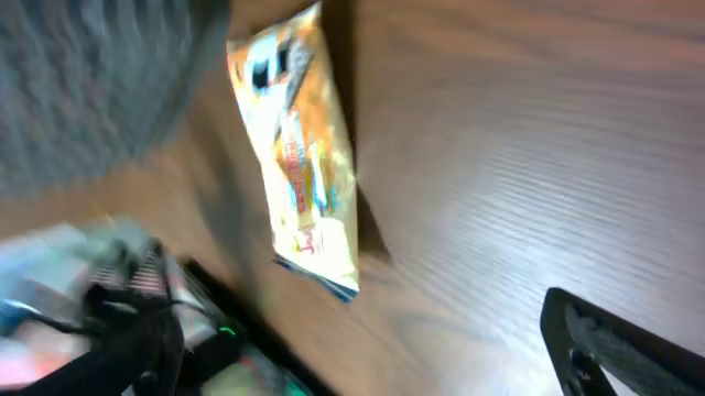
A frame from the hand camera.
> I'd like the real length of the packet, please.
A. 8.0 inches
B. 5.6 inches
A
